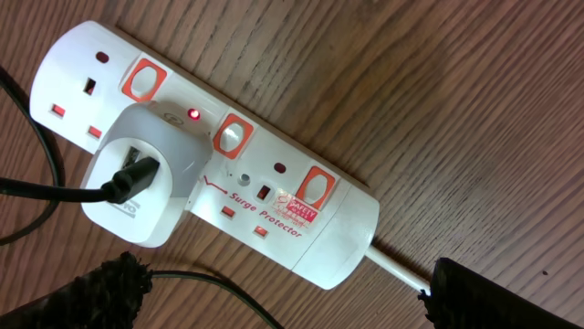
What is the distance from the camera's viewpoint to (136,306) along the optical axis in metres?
0.091

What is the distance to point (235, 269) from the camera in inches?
8.40

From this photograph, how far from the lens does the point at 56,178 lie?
19.8 centimetres

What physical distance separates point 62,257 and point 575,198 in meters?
0.354

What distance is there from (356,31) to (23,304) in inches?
12.59

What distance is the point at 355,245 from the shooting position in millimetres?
173

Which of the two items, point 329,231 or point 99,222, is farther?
point 329,231

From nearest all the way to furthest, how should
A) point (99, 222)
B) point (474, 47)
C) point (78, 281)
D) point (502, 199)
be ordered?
point (78, 281)
point (99, 222)
point (474, 47)
point (502, 199)

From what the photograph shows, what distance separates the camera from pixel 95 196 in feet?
0.334

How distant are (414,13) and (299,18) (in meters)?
0.062

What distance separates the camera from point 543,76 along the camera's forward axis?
16.5 cm

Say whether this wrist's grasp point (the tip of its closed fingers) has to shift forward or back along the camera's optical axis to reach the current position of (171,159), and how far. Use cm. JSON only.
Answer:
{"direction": "forward", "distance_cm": 3.3}

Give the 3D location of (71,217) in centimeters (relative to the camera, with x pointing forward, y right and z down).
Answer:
(20.9, -15.6, 3.8)

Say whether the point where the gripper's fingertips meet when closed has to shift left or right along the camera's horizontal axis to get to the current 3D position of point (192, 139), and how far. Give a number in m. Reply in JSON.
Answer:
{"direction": "left", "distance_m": 0.044}

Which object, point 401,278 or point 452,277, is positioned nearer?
point 452,277

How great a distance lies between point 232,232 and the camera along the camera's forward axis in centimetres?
17.6

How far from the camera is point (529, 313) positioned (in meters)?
0.060

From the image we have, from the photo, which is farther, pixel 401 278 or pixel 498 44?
pixel 401 278

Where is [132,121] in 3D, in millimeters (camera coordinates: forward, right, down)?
(127, -68, -18)

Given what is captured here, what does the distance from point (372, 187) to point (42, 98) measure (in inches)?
7.72

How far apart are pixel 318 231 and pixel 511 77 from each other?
14.0cm

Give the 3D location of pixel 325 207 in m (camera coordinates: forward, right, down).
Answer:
(0.167, 0.020, 0.025)

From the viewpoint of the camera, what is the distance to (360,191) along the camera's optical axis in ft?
0.555

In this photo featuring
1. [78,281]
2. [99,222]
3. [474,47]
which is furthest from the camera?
[474,47]

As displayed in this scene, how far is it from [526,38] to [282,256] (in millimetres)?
183

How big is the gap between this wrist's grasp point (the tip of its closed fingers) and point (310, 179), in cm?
7.6

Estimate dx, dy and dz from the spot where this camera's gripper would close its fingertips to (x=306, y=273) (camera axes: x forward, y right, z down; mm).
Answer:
(85, 10, 32)
